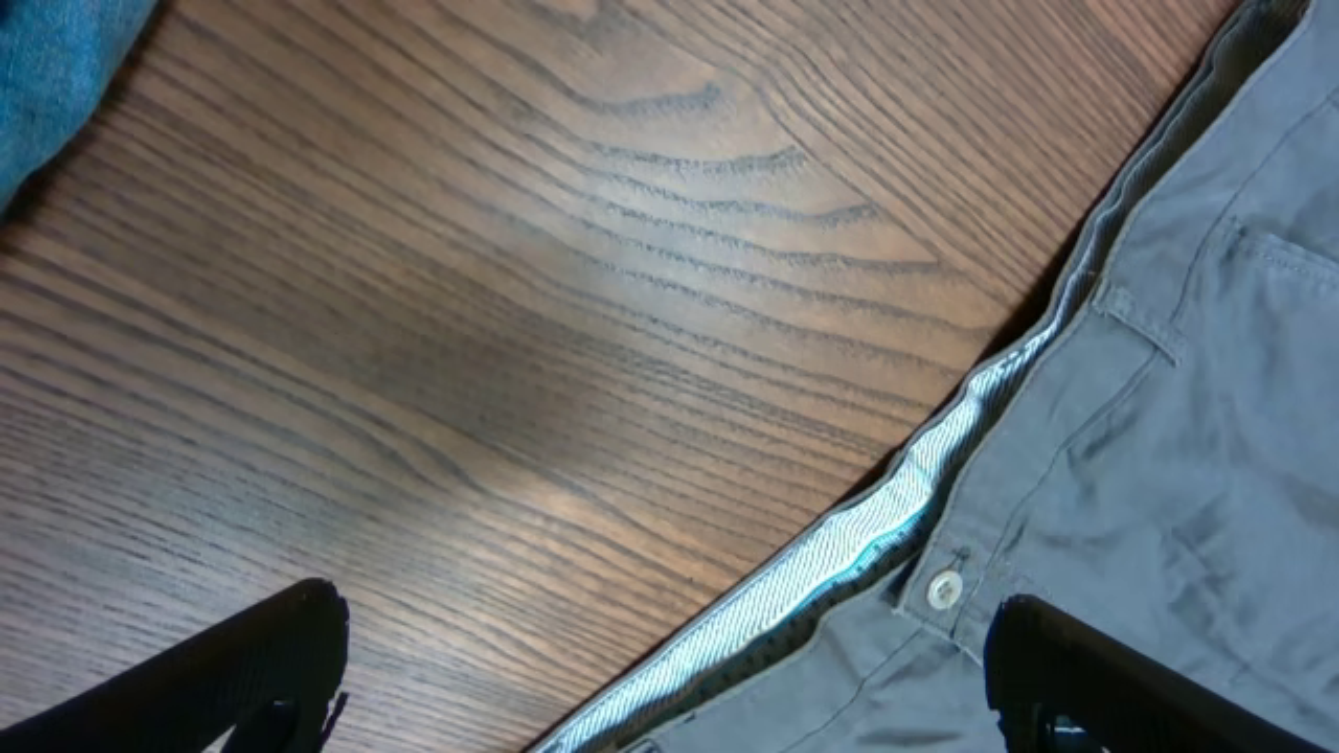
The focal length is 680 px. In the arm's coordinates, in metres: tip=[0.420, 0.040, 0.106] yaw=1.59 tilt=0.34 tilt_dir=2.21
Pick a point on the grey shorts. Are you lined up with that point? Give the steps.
Grey shorts: pixel (1114, 484)
Where the gripper would land: (561, 398)
Gap right in the image ≈ 0.219 m
Gap up in the image ≈ -0.051 m
Image right, in the arm's axes = (cos(yaw), sin(yaw)) = (cos(1.59), sin(1.59)) = (-0.019, 1.000)
Image up, in the arm's axes = (-sin(yaw), cos(yaw)) = (-1.000, -0.019)
Move = gap right × image right + gap up × image up = 0.219 × (-0.019, 1.000) + (-0.051) × (-1.000, -0.019) = (0.047, 0.220) m
Target = tip + move = (0.420, 0.040) + (0.047, 0.220) = (0.467, 0.260) m
Distance to move = √(0.047² + 0.220²) = 0.225 m
Lined up (within 0.02 m)? 0.225 ≥ 0.02, so no
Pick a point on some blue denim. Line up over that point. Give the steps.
Blue denim: pixel (67, 38)
Where the gripper would land: (561, 398)
Gap right in the image ≈ -0.095 m
Gap up in the image ≈ 0.086 m
Image right, in the arm's axes = (cos(yaw), sin(yaw)) = (cos(1.59), sin(1.59)) = (-0.019, 1.000)
Image up, in the arm's axes = (-sin(yaw), cos(yaw)) = (-1.000, -0.019)
Move = gap right × image right + gap up × image up = -0.095 × (-0.019, 1.000) + 0.086 × (-1.000, -0.019) = (-0.084, -0.097) m
Target = tip + move = (0.420, 0.040) + (-0.084, -0.097) = (0.336, -0.057) m
Distance to move = √((-0.084)² + (-0.097)²) = 0.128 m
Lined up to begin with (within 0.02 m)? 0.128 ≥ 0.02, so no
